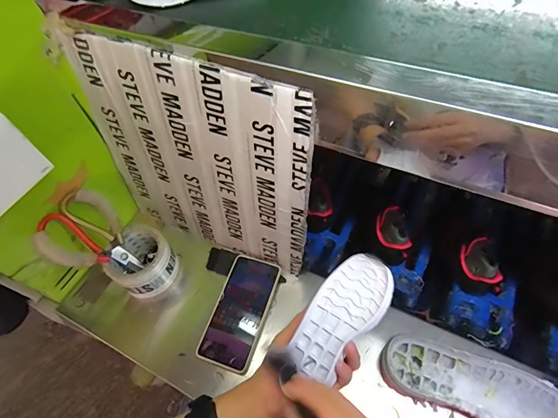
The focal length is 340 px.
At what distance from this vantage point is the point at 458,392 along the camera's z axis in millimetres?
432

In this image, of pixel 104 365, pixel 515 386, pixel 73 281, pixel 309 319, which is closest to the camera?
pixel 309 319

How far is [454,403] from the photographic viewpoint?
413 millimetres

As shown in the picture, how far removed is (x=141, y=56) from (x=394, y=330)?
0.490 meters

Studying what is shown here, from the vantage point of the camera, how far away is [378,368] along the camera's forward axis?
1.546 feet

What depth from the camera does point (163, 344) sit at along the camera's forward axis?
816 mm

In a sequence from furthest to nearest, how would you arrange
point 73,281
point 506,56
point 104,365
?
1. point 104,365
2. point 73,281
3. point 506,56

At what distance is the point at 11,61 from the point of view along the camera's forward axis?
36.2 cm

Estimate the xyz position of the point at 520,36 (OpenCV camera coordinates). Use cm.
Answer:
(22.6, -16.2, 31.7)

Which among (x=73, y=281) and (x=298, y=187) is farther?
(x=73, y=281)

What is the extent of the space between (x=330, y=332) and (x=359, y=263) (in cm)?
8.4

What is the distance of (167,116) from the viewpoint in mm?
420

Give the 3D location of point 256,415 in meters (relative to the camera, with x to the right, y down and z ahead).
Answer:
(-0.025, 0.227, 0.372)

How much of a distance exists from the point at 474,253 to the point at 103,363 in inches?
48.50

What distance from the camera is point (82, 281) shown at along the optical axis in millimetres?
593

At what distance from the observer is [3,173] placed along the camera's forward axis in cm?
36.9

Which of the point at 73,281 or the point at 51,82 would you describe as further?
the point at 73,281

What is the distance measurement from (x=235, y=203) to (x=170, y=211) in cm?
17.4

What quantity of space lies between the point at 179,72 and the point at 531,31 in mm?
352

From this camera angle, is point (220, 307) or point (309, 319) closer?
point (309, 319)

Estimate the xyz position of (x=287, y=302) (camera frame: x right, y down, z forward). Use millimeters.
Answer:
(14, 150, 545)

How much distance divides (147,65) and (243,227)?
0.842ft

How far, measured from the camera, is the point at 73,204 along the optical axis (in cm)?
51.6
